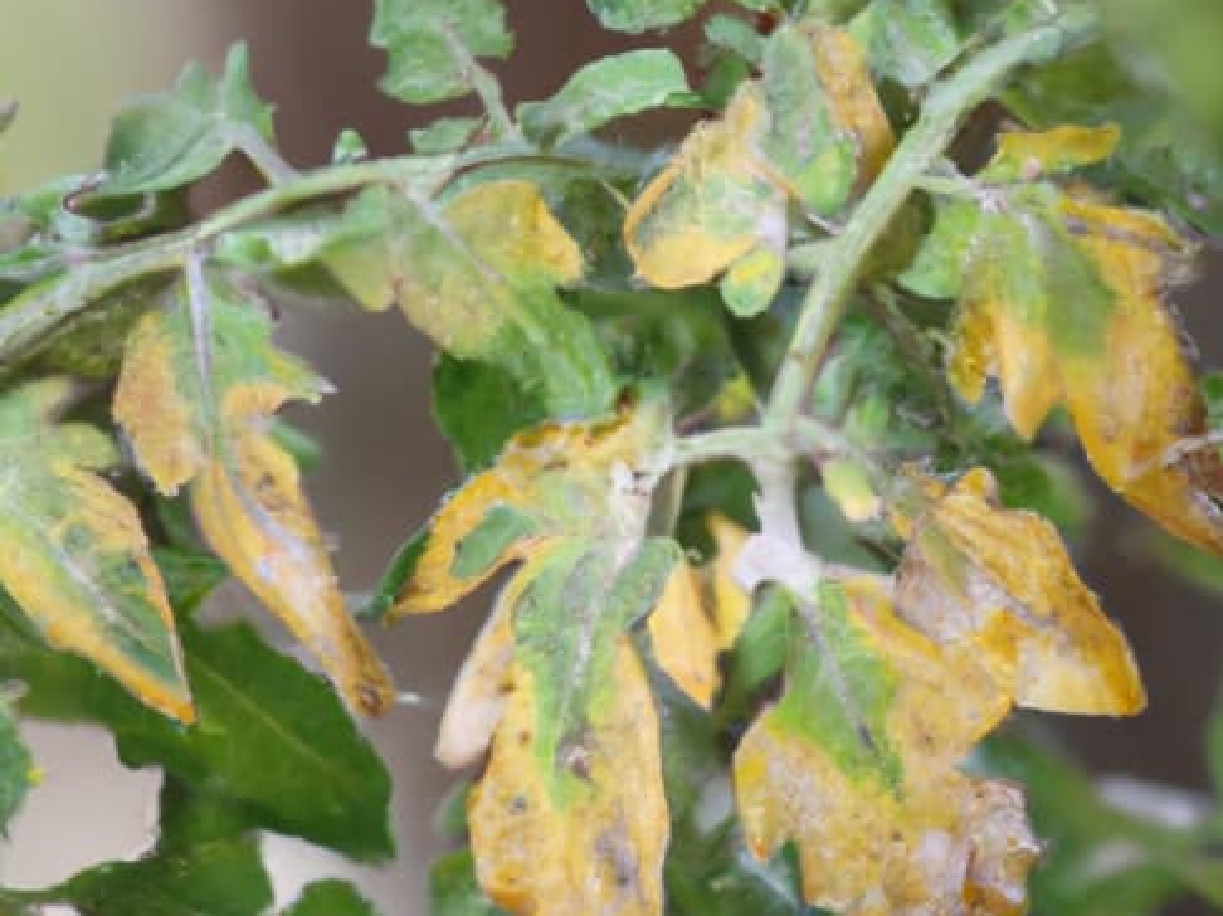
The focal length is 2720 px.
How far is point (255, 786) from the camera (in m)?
0.341
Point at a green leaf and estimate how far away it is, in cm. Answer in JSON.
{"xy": [481, 285], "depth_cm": 30.9}
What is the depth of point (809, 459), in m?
0.304
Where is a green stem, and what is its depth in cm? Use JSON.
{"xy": [897, 192], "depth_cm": 30.5}
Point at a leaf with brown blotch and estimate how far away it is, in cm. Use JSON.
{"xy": [240, 466], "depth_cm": 30.0}
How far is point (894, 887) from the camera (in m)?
0.279
